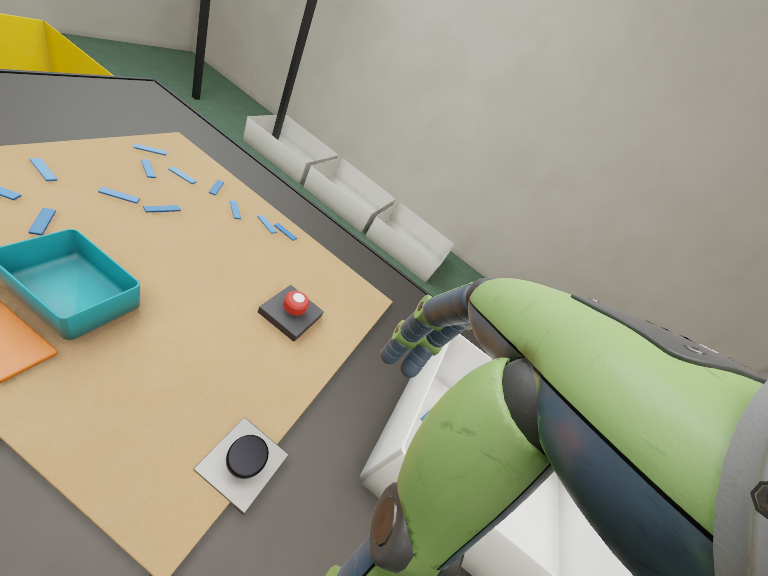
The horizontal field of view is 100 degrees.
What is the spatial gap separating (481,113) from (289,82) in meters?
1.324

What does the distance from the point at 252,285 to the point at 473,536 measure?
62.3cm

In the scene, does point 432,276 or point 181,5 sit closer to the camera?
point 432,276

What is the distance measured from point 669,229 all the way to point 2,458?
9.512 feet

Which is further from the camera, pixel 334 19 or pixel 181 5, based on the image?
pixel 181 5

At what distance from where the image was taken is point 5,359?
1.250 ft

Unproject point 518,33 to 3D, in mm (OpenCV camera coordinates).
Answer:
(818, -1547, 1944)

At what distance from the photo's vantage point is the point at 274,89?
2.781 metres

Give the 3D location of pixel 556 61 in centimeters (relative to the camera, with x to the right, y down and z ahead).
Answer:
(104.1, -136.7, 193.0)

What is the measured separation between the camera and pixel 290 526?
1.376 ft

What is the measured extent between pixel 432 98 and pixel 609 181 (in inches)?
52.13

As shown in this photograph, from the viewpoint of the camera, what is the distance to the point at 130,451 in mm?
386

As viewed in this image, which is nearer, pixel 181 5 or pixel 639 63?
pixel 639 63

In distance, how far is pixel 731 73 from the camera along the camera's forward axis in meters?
1.666

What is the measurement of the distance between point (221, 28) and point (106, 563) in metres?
3.635

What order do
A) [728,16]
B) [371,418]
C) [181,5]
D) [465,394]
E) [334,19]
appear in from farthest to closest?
[181,5], [334,19], [728,16], [371,418], [465,394]

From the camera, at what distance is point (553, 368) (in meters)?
0.067

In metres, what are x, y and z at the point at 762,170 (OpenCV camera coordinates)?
(2.104, -0.653, 1.778)

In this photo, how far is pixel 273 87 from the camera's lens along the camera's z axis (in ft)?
9.109

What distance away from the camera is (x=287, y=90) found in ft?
7.161

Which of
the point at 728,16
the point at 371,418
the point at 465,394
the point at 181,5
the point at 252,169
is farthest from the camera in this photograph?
the point at 181,5

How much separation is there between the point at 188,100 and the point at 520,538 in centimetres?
307.2

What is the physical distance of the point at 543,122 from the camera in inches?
82.40
